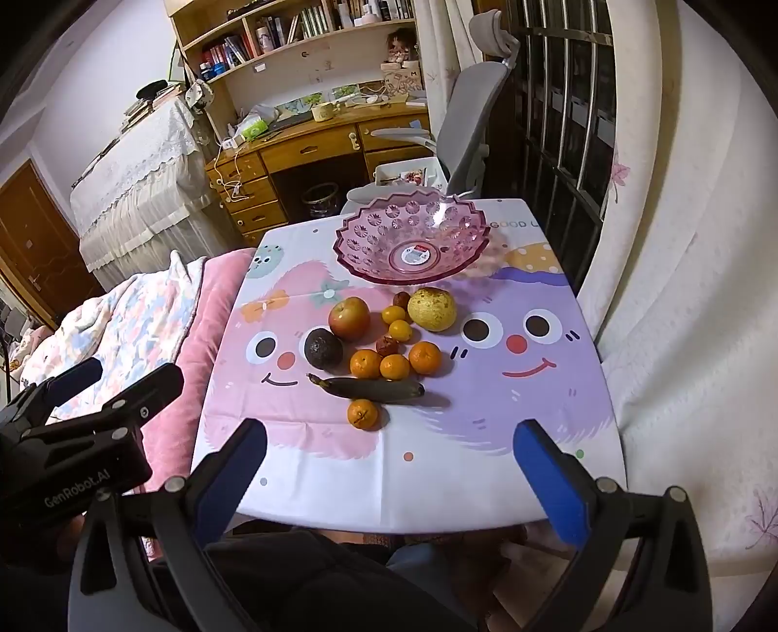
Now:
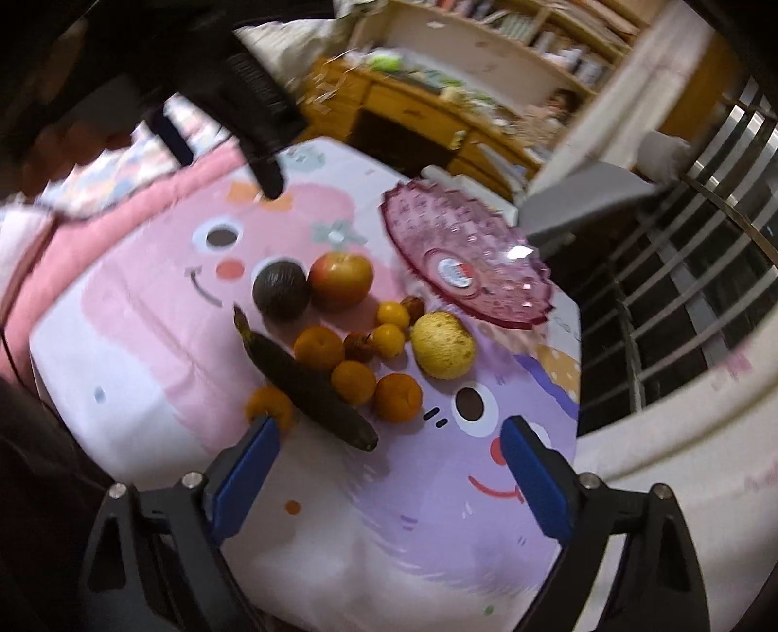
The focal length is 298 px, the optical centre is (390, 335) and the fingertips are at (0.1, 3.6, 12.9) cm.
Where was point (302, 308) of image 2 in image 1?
[341, 350]
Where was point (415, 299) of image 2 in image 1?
[399, 295]
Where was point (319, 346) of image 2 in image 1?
[364, 362]
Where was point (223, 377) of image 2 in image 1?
[325, 416]
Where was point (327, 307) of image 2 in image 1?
[353, 338]
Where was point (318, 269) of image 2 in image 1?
[332, 323]
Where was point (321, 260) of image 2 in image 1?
[331, 316]
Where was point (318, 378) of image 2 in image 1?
[375, 379]
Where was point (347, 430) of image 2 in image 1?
[404, 393]
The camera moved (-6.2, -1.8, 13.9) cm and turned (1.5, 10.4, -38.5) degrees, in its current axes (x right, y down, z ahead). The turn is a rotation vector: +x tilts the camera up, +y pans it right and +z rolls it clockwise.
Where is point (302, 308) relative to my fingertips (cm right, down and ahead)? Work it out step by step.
Match in image 1: (341, 350)
Lens distortion: too large to triangulate
Depth by eye ≈ 27.0 cm
Right of the camera ≈ -8.3 cm
Down from the camera ≈ -2.5 cm
From the fingertips = (right, down, depth) − fingertips = (-8.3, -2.5, 27.0) − (0.1, 3.6, 12.9) = (-8.4, -6.1, 14.1) cm
Between the fingers? no
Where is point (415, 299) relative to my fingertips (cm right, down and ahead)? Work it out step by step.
Match in image 1: (399, 295)
Lens distortion: small
Without the rotation = (399, 295) rotated by (-1.5, -10.4, 38.5) degrees = (369, 299)
Shift in x = 369 − 415 = -46 px
Pixels from centre = 369 − 390 = -21 px
Depth = (focal length × move right − pixels from centre × move ahead) ÷ shift = (298 × (-6.2) − (-21) × 13.9) ÷ (-46) = (-1847.6 − (-291.9)) ÷ (-46) = -1555.7 ÷ (-46) = 33.8 cm
Right of the camera = (x − centre x) × depth ÷ focal length = (415 − 390) × 33.8 ÷ 298 = 2.8 cm
Down from the camera = (y − centre y) × depth ÷ focal length = (299 − 335) × 33.8 ÷ 298 = -4.1 cm
From the fingertips = (right, down, depth) − fingertips = (2.8, -4.1, 33.8) − (0.1, 3.6, 12.9) = (2.7, -7.7, 20.9) cm
Between the fingers? no
